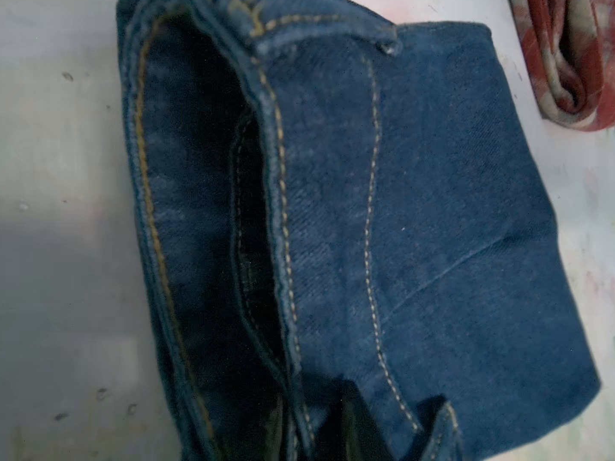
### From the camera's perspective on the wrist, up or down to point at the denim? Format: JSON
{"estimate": "up"}

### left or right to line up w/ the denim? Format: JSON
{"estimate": "right"}

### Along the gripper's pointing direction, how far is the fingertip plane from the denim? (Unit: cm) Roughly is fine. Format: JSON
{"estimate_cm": 2}

